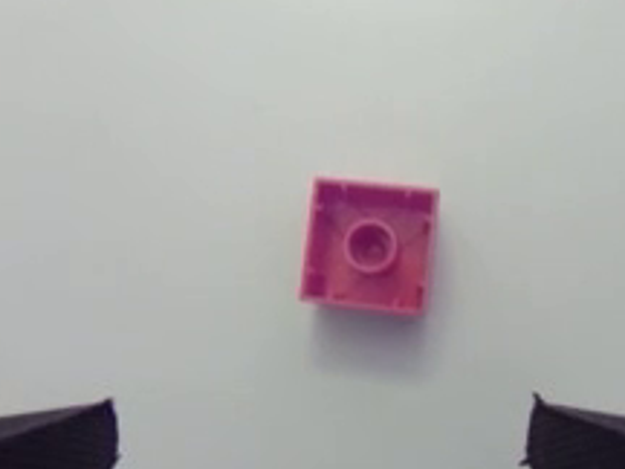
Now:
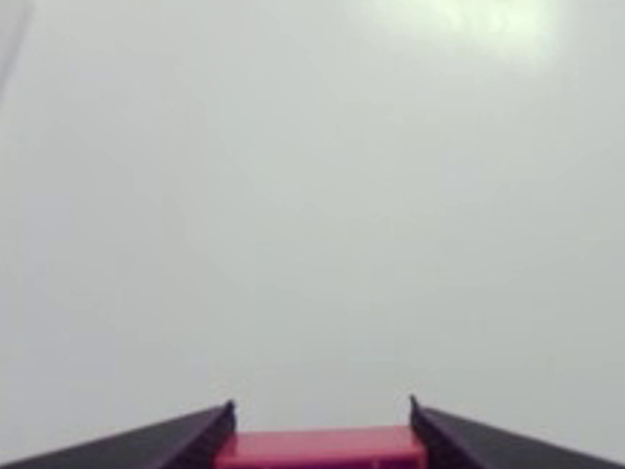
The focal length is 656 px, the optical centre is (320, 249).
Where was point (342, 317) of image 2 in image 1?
[242, 65]
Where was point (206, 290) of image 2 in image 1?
[125, 88]
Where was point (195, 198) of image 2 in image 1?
[100, 23]
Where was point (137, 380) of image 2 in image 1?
[85, 183]
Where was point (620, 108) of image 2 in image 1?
out of view
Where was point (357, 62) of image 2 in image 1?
out of view
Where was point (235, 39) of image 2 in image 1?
out of view
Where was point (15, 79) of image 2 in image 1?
out of view
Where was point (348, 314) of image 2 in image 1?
[246, 61]
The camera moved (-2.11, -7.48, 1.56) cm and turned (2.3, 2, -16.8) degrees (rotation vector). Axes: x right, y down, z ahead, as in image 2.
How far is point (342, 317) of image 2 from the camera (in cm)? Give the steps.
Same point in image 1: (242, 65)
Lens distortion: small
Without the rotation = (242, 65) rotated by (-2.3, -2, 16.8) degrees = (272, 74)
Disparity in y = 74 − 317 = -243 px
Pixels from centre = 74 − 249 = -175 px
Depth = (focal length × move down − pixels from centre × move ahead) / disparity = (656 × (-7.48) − (-175) × 1.56) / (-243) = (-4906.88 − (-273)) / (-243) = -4633.88 / (-243) = 19.1 cm
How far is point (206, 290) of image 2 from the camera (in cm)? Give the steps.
Same point in image 1: (125, 88)
Lens distortion: too large to triangulate
Estimated depth ≈ 19.1 cm
